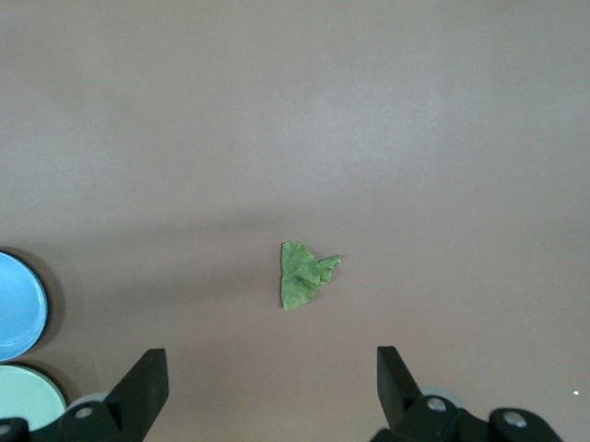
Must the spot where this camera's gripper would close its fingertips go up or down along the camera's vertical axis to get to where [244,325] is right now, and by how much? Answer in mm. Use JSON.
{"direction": "down", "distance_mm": 122}

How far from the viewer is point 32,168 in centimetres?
58.8

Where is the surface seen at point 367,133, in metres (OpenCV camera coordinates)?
(0.114, -0.146, 0.580)

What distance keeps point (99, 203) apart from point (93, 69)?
0.21 metres

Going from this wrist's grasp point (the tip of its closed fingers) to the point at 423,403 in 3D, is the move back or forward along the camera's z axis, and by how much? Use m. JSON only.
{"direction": "back", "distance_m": 0.058}

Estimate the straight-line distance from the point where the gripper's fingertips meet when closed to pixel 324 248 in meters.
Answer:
0.45

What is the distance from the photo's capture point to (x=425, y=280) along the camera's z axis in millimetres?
617

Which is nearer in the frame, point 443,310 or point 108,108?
point 108,108

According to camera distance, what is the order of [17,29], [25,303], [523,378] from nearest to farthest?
[17,29], [25,303], [523,378]

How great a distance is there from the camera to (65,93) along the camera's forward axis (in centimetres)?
57.1

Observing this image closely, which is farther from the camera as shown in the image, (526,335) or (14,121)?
(526,335)

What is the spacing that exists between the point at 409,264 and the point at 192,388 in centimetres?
44.9

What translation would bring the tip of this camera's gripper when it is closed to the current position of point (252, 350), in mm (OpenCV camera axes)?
(-69, 169, 472)

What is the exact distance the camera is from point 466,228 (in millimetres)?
603

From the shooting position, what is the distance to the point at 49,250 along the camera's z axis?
1.996 ft

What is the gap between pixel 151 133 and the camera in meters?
0.58

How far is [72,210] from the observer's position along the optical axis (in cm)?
59.9

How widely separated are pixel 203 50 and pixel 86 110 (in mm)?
215

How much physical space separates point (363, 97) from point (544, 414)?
665 mm

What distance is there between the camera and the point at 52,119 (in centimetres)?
57.6

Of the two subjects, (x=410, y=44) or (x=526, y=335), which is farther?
(x=526, y=335)

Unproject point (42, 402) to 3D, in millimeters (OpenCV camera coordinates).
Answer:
(-453, 322, 630)

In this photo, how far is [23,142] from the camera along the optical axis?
582mm

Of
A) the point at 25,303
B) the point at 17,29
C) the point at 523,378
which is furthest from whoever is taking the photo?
the point at 523,378

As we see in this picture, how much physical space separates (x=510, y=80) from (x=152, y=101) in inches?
22.69

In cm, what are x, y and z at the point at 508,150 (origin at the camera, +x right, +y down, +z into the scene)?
(34.9, -11.9, 58.4)

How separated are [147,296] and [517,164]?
2.193ft
